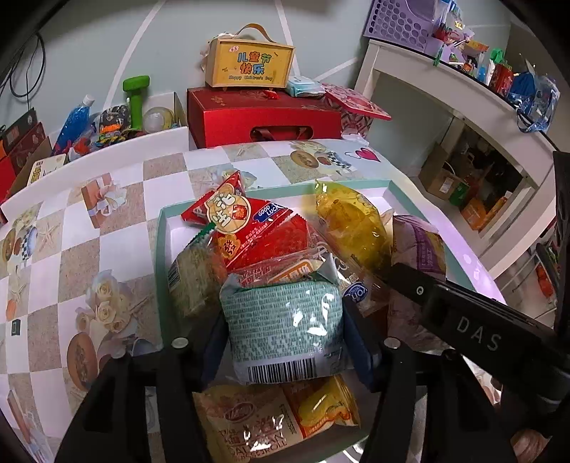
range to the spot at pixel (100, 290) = 14.7 centimeters
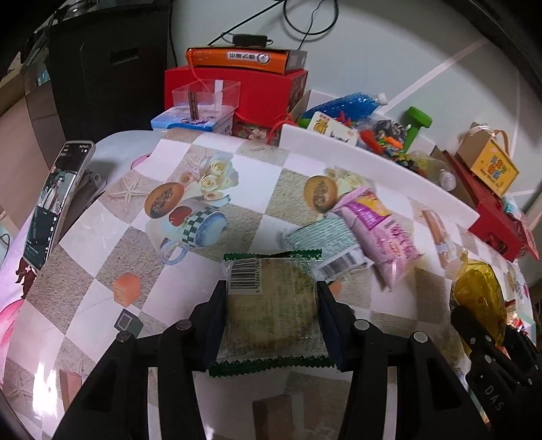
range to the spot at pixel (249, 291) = 10.5 centimeters
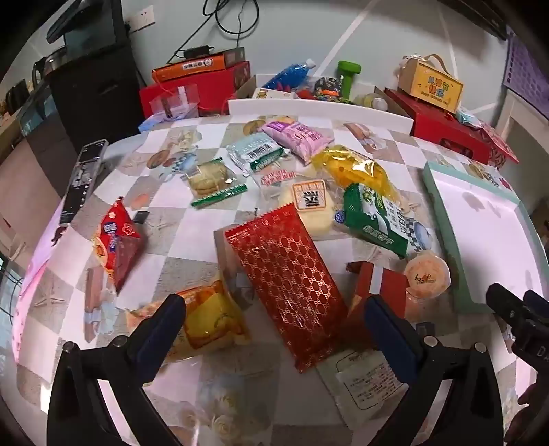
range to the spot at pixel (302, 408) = 11.7 centimeters
